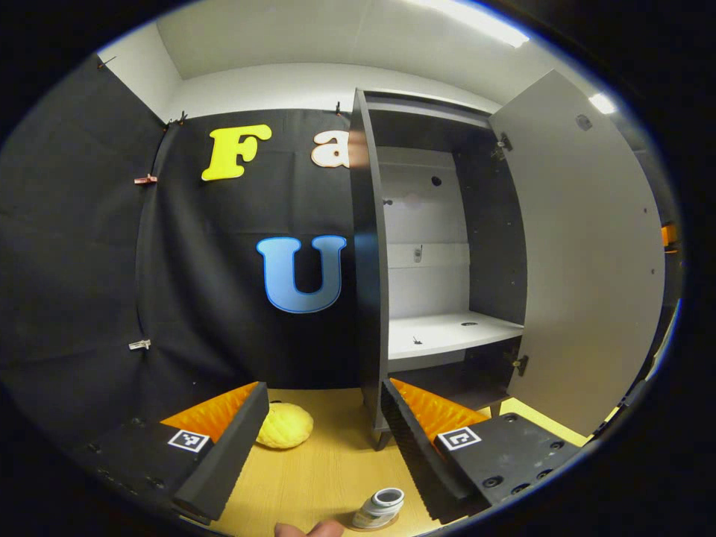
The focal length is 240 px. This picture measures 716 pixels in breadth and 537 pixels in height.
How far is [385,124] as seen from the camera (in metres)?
0.54

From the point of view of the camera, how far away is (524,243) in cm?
46.4

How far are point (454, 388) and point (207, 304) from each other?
851mm

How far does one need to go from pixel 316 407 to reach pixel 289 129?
1.24 meters

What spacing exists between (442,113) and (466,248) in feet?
1.59

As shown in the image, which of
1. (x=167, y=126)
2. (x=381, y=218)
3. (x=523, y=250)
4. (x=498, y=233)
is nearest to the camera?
(x=381, y=218)

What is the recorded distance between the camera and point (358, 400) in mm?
706

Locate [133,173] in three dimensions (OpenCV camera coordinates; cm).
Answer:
(-85.1, -44.0, 54.1)

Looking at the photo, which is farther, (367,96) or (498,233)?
(498,233)

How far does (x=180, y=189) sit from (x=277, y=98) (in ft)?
2.38

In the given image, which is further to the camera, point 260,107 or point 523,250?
point 260,107

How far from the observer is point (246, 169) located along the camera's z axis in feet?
2.56

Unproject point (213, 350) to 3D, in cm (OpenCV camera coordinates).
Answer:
(-52.9, 35.2, 72.4)

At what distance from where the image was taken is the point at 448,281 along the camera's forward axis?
29.08 inches

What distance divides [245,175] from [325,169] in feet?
1.03

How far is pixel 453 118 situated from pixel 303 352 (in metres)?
0.96

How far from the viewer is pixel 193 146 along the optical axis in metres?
0.72

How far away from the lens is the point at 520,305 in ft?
1.56

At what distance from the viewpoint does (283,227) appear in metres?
0.80

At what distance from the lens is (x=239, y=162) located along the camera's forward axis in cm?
77.7

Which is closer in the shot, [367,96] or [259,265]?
[367,96]

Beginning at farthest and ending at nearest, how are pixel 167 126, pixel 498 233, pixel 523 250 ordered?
pixel 167 126
pixel 498 233
pixel 523 250

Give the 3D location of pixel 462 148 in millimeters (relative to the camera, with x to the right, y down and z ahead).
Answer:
(377, -463, 674)
